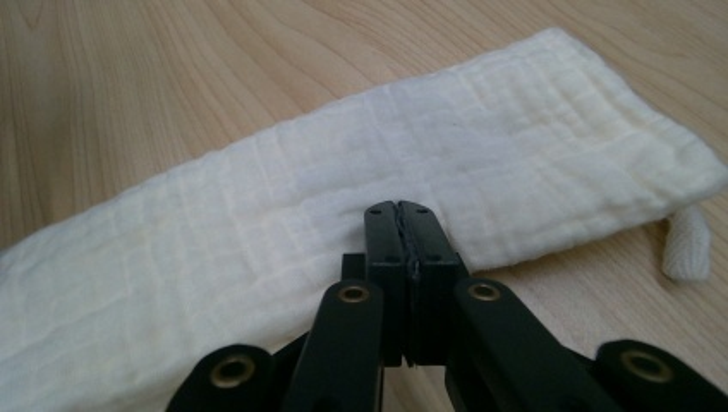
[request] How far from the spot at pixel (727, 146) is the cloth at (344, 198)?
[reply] roughly 126 millimetres
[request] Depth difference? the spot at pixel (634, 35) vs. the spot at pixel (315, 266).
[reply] roughly 51 millimetres
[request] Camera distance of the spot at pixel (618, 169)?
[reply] roughly 100 millimetres
